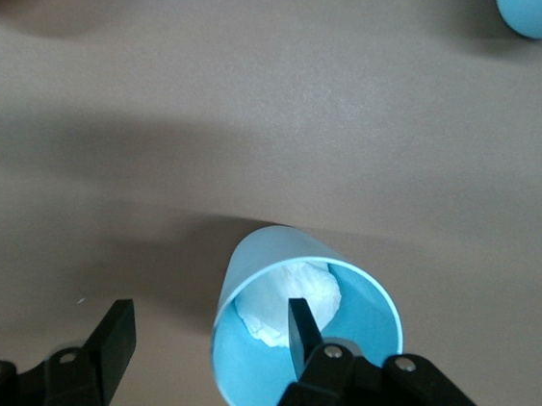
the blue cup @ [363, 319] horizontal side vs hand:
right
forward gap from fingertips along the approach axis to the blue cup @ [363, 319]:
0.5 centimetres
